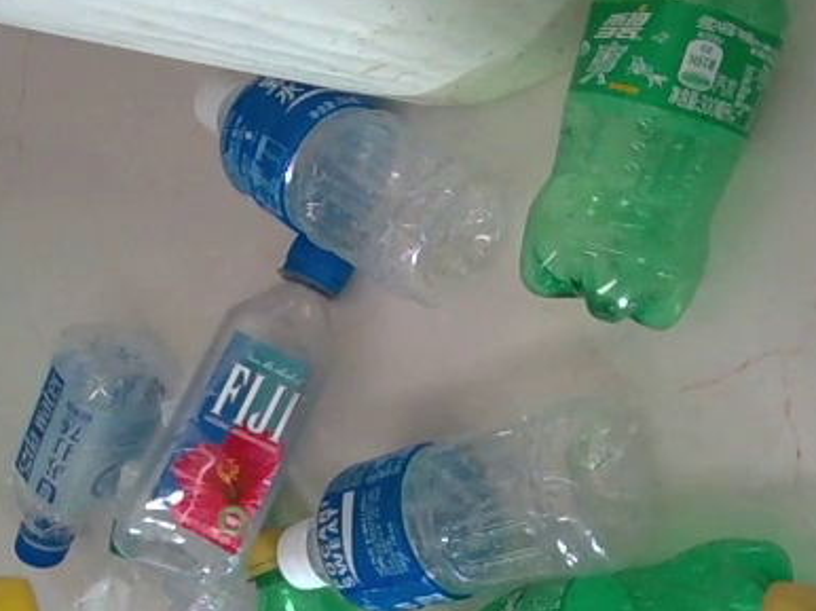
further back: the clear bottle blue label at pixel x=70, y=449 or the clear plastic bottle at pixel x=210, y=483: clear bottle blue label
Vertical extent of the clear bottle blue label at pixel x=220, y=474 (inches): 3.3
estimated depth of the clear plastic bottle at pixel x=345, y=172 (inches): 12.7
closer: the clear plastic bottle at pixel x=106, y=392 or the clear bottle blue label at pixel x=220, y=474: clear bottle blue label
